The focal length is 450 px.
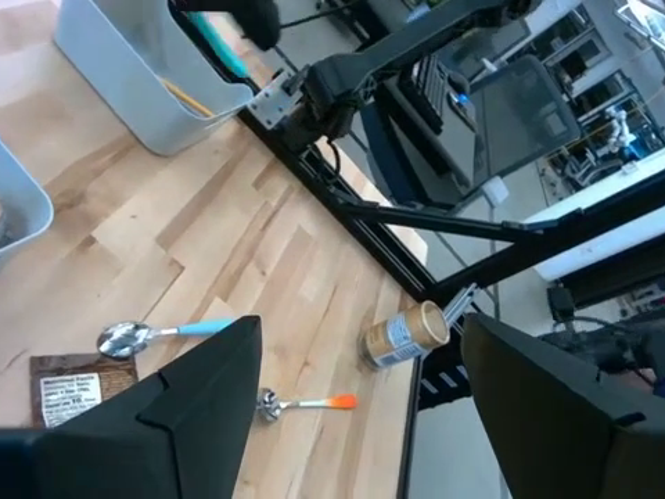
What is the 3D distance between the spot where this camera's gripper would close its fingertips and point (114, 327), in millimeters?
339

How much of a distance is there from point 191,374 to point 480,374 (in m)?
0.06

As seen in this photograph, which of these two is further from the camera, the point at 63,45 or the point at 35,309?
the point at 63,45

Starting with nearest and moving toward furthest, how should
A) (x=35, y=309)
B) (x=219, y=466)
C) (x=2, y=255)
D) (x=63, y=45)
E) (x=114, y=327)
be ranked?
1. (x=219, y=466)
2. (x=2, y=255)
3. (x=35, y=309)
4. (x=114, y=327)
5. (x=63, y=45)

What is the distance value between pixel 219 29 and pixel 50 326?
56.5 cm

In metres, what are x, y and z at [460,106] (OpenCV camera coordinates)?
(0.399, -0.447, 1.407)

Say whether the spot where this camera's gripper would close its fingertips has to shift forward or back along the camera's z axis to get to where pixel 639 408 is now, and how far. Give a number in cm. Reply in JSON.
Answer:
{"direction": "back", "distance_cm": 4.7}

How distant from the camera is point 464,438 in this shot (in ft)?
7.11

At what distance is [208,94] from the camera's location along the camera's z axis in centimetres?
58.8

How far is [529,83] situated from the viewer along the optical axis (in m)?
2.00

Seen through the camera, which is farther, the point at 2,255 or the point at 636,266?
the point at 636,266

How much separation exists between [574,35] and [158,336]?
16.919ft

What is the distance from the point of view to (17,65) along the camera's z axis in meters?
0.43

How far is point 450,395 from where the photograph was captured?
34.89 inches

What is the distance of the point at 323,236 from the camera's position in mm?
678

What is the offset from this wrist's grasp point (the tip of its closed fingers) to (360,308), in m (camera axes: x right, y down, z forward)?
(0.033, 0.067, 0.553)

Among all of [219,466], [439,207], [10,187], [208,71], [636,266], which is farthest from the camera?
[636,266]

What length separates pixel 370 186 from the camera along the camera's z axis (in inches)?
33.91

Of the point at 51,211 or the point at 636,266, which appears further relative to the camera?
the point at 636,266

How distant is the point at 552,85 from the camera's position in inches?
77.75

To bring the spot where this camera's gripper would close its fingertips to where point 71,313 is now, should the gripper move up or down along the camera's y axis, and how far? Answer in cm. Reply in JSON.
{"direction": "down", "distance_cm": 3.3}

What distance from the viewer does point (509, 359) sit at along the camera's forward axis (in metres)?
0.09

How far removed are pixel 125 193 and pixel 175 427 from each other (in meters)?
0.45

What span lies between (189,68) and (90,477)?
622 mm

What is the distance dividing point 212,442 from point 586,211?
67.6 cm

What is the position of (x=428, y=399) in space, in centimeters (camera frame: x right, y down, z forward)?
(19.4, 30.4, 90.7)

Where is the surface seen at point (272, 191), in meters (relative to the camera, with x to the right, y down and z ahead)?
(-0.086, -0.081, 0.637)
